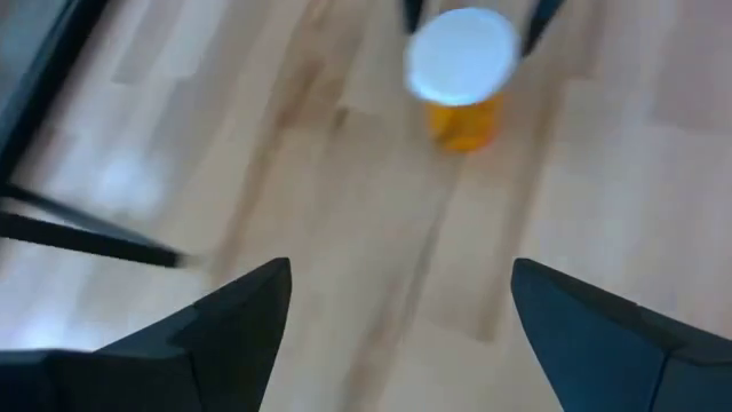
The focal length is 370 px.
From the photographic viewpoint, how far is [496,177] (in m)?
0.21

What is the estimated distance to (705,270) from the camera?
171 millimetres

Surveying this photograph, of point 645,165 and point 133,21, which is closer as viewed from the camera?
point 645,165

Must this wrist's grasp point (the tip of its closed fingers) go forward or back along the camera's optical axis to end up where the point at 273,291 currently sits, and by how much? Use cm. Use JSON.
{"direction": "back", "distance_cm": 1.9}

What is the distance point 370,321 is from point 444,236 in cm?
6.3

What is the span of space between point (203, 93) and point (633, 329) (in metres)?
0.30

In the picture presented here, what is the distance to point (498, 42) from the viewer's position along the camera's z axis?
0.16 metres

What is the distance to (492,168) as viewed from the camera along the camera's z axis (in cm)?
21.0

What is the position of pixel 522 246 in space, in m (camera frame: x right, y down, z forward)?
(0.081, 0.020, 0.195)

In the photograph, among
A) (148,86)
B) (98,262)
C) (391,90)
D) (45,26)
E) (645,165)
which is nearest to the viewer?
(645,165)

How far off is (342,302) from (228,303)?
0.14 metres

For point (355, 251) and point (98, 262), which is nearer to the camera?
point (355, 251)

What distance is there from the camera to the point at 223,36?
0.966 feet

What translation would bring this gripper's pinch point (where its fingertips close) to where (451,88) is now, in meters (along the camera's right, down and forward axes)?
(0.024, -0.070, 0.046)

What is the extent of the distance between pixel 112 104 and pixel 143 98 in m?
0.03

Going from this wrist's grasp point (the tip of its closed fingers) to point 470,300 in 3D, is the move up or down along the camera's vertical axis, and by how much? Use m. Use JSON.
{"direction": "down", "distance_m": 0.029}

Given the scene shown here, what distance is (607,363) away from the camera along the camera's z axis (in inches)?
2.73

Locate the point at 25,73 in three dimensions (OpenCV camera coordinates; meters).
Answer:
(-0.300, -0.118, 0.321)

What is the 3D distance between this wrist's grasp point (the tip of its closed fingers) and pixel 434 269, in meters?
0.10

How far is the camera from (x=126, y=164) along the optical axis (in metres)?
0.29

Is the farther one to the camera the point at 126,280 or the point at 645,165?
the point at 126,280

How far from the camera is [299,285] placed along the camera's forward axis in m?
0.22

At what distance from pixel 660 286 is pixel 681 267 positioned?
0.01 meters

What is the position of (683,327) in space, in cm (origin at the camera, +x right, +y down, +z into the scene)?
(5.6, 2.1, 6.5)

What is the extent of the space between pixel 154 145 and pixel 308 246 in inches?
6.16

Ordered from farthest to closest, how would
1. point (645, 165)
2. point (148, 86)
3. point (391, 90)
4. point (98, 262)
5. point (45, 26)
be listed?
point (45, 26) → point (148, 86) → point (98, 262) → point (391, 90) → point (645, 165)

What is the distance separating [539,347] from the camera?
0.304 feet
